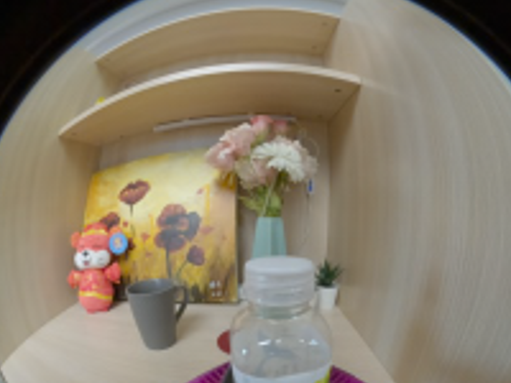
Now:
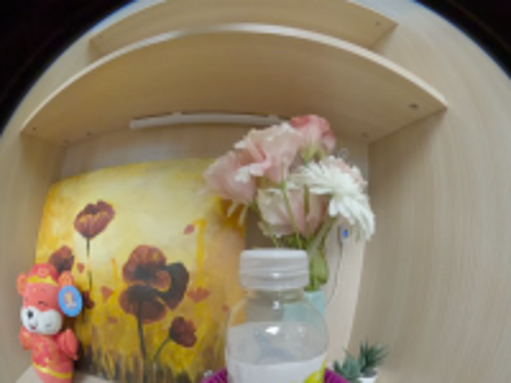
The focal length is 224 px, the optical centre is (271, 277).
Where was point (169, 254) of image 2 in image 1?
[188, 207]
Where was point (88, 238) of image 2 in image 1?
[131, 204]
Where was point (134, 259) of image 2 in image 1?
[164, 212]
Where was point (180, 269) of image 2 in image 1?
[195, 216]
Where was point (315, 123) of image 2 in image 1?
[261, 120]
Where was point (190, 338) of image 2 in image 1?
[200, 259]
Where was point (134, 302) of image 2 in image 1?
[164, 240]
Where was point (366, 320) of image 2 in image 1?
[332, 251]
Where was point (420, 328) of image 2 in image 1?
[356, 241]
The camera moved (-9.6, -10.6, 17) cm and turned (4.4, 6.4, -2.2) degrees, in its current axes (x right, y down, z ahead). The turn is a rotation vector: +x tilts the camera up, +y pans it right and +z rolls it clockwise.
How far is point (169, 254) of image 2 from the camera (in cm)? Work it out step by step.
Match in image 1: (188, 207)
Lens distortion: too large to triangulate
Depth ≈ 32.0 cm
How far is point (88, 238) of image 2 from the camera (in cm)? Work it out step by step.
Match in image 1: (131, 204)
Lens distortion: too large to triangulate
Depth ≈ 29.4 cm
